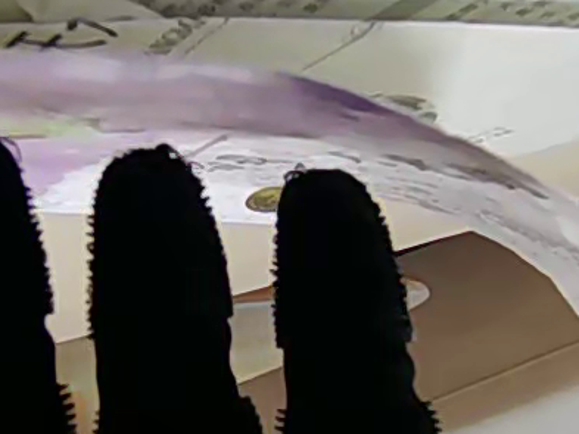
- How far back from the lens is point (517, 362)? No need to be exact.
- approx. 0.57 meters
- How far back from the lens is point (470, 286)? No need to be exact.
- approx. 0.60 meters
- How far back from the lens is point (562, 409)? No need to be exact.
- approx. 0.55 meters
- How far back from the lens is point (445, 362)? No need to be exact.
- approx. 0.57 meters
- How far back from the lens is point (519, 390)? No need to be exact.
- approx. 0.56 meters
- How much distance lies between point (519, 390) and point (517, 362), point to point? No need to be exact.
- approx. 0.02 meters
